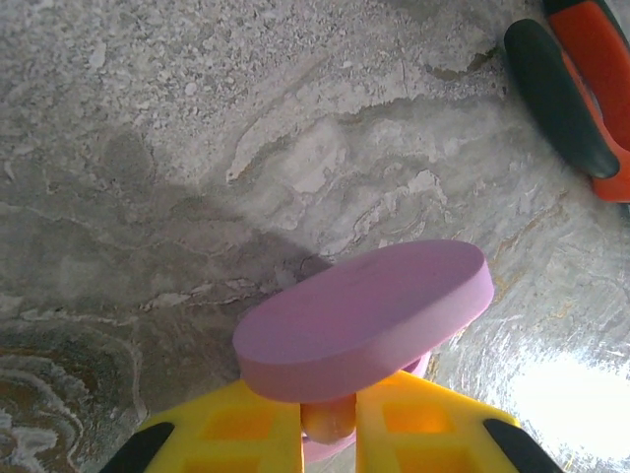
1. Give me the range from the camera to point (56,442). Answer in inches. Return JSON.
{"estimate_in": 3.4}
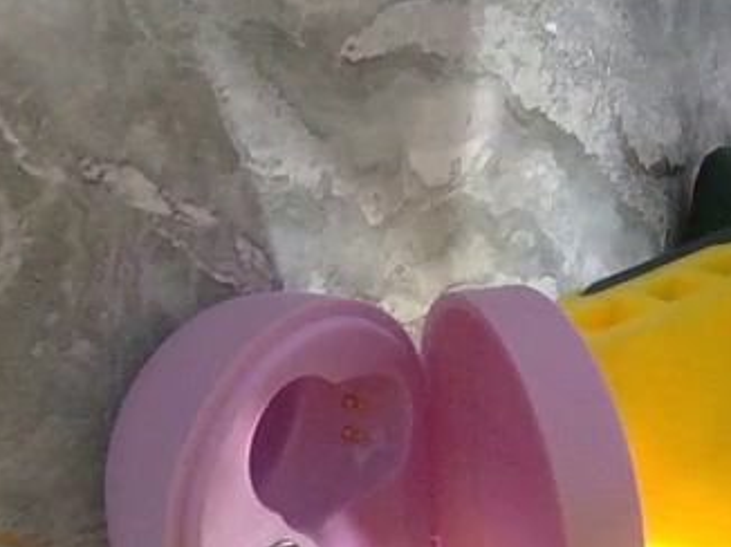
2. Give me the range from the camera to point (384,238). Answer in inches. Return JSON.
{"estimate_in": 4.8}
